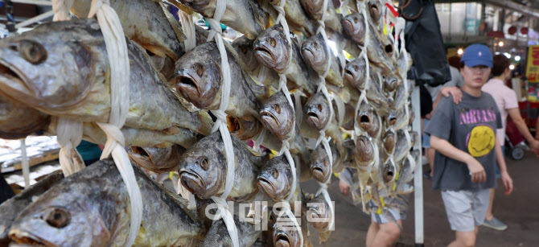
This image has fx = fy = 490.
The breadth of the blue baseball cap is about 0.6ft.
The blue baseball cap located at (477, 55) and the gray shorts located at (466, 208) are 3.3ft apart.
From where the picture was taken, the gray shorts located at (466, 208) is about 10.4ft away.
